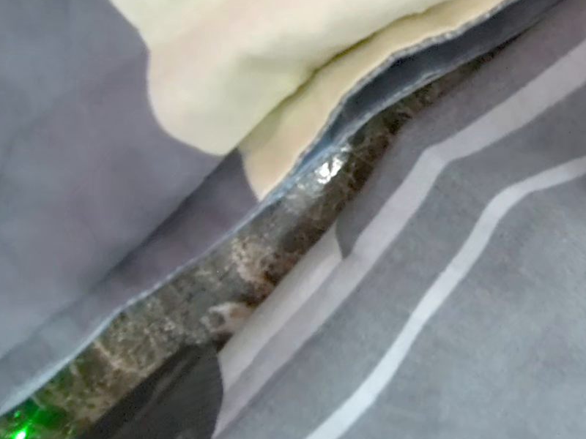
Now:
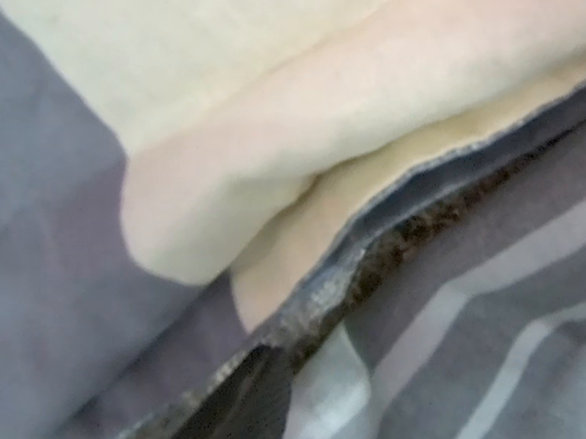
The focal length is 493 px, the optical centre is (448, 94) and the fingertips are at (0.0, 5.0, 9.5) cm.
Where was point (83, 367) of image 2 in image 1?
[123, 223]
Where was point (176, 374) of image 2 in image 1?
[199, 236]
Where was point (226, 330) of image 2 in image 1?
[241, 199]
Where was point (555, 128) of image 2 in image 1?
[519, 24]
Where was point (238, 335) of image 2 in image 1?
[251, 203]
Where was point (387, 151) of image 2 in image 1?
[373, 42]
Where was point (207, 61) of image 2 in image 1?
out of view
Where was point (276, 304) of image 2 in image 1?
[282, 175]
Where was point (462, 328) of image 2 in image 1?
[441, 190]
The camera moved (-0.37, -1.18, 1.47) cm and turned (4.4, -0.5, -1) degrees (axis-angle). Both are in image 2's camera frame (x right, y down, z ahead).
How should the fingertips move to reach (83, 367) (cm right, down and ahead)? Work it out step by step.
In image 1: (123, 223)
Lens distortion: small
Without the rotation = (123, 223) rotated by (-4.4, 0.5, 1) degrees = (119, 258)
Shift in y = 258 - 367 = -109 px
Pixels from centre = 258 - 94 = 164 px
Depth = (focal length * move down - pixels from centre * move ahead) / shift = (493 * (-1.18) - 164 * 1.47) / (-109) = (-581.74 - 241.08) / (-109) = -822.82 / (-109) = 7.5 cm
Right of the camera: about -5.6 cm
Down from the camera: about 3.9 cm
Offset = (right, down, depth) - fingertips = (-5.6, 3.9, 7.5) - (0.0, 5.0, 9.5) = (-5.6, -1.1, -2.0) cm
If I closed now, would that point be between the fingertips? no
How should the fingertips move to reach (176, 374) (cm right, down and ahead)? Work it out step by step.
In image 1: (199, 236)
Lens distortion: small
Without the rotation = (199, 236) rotated by (-4.4, 0.5, 1) degrees = (195, 273)
Shift in y = 273 - 374 = -101 px
Pixels from centre = 273 - 94 = 179 px
Depth = (focal length * move down - pixels from centre * move ahead) / shift = (493 * (-1.18) - 179 * 1.47) / (-101) = (-581.74 - 263.13) / (-101) = -844.87 / (-101) = 8.4 cm
Right of the camera: about -4.6 cm
Down from the camera: about 4.5 cm
Offset = (right, down, depth) - fingertips = (-4.6, 4.5, 8.4) - (0.0, 5.0, 9.5) = (-4.6, -0.5, -1.1) cm
If I closed now, would that point be between the fingertips? maybe
